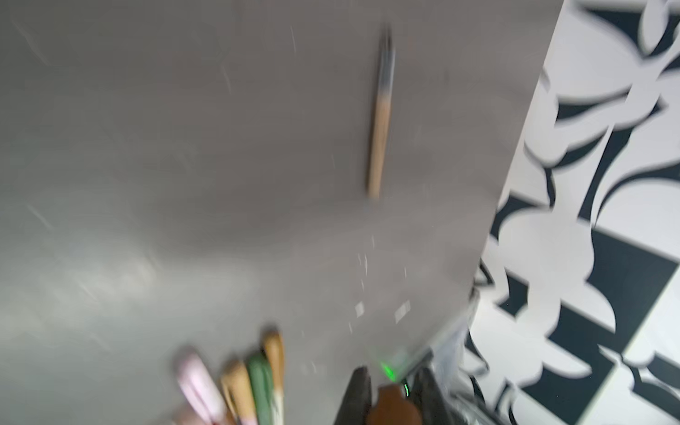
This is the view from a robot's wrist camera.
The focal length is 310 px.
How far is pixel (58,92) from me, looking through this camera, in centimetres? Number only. 13.7
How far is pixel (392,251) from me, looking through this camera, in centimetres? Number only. 35.4
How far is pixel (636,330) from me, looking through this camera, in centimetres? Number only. 48.2
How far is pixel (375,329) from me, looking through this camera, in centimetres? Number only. 39.7
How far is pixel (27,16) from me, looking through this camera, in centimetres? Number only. 12.5
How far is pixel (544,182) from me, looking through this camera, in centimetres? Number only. 55.1
